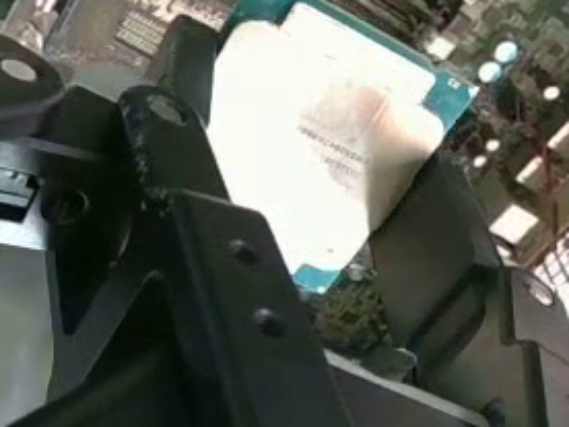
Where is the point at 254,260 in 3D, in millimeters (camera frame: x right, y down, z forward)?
(-3, 5, 88)

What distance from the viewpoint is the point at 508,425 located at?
9.5 centimetres

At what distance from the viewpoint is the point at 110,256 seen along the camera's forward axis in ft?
0.341

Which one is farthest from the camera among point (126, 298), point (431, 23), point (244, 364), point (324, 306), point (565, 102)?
point (324, 306)

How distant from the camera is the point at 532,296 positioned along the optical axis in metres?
0.120

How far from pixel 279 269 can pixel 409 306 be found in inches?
2.18

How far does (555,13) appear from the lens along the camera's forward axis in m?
0.295

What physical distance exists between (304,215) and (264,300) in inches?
2.77

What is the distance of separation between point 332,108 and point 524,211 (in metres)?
0.190

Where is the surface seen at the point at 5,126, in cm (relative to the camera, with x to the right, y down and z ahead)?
(-3.3, -1.0, 9.6)

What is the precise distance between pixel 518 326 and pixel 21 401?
0.200m

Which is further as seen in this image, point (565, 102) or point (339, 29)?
point (565, 102)

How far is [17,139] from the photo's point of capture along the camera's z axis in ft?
0.326

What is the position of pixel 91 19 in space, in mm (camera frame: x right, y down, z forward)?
(-69, -70, 287)

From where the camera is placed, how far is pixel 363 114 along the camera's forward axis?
14.2 cm

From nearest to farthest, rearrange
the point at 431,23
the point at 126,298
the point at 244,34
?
1. the point at 126,298
2. the point at 244,34
3. the point at 431,23

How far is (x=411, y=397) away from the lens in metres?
0.093

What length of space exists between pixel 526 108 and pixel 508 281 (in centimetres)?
20.9

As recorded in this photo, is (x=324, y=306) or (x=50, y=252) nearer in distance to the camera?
(x=50, y=252)

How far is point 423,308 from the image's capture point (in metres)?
0.135

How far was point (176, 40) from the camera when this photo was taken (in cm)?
13.6

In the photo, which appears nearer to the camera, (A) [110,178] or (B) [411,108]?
(A) [110,178]
